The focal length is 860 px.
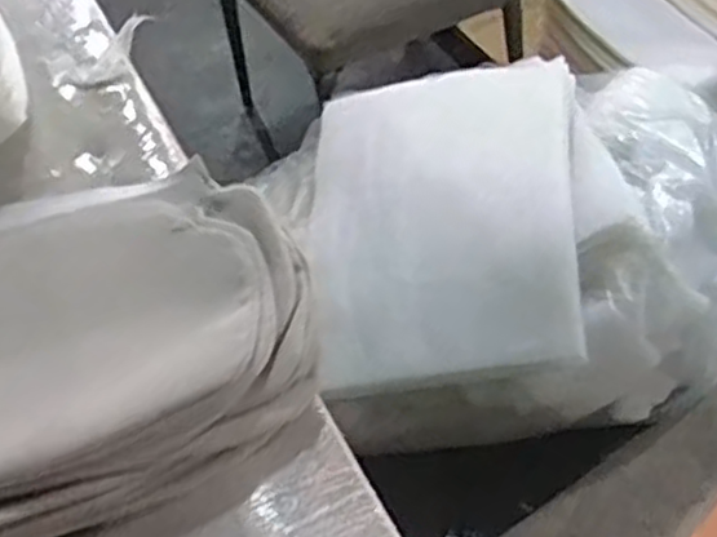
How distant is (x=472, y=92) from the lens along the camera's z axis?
132.7 cm

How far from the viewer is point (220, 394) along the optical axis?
0.704 meters

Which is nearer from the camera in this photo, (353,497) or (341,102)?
(353,497)

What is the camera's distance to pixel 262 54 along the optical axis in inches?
80.57

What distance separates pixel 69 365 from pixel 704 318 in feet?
3.298

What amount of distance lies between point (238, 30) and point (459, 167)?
0.956 m

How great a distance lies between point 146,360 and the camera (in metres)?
0.711

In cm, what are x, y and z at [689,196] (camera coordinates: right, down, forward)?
(51.3, -11.2, 127.8)

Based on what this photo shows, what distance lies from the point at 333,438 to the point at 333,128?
792mm

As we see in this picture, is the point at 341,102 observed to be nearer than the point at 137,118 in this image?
No

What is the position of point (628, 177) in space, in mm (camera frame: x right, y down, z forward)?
(425, -144, 1310)

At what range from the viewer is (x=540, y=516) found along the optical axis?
140.7 cm

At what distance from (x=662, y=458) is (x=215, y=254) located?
0.973 meters

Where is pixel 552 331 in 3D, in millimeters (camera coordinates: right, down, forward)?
(258, 84, 1128)

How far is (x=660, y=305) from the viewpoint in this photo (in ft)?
4.187

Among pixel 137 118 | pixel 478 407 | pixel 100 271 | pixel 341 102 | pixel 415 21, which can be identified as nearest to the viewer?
pixel 100 271

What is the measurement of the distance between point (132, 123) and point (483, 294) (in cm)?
47.2

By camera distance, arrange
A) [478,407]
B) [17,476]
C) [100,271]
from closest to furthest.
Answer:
[17,476], [100,271], [478,407]

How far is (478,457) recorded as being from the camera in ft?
4.663

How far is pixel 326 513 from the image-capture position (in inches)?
28.21

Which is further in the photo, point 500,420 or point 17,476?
point 500,420

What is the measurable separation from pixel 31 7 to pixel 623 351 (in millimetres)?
912

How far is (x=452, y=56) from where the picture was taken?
2102mm
